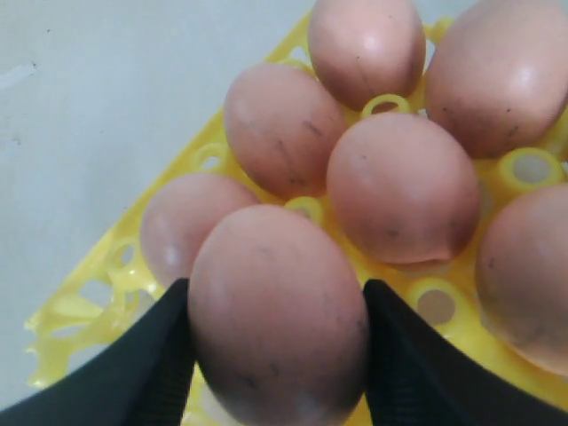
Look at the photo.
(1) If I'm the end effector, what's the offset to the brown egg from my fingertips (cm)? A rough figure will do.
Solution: 0cm left, 2cm up, 3cm back
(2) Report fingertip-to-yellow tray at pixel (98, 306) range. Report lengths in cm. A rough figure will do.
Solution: 10cm
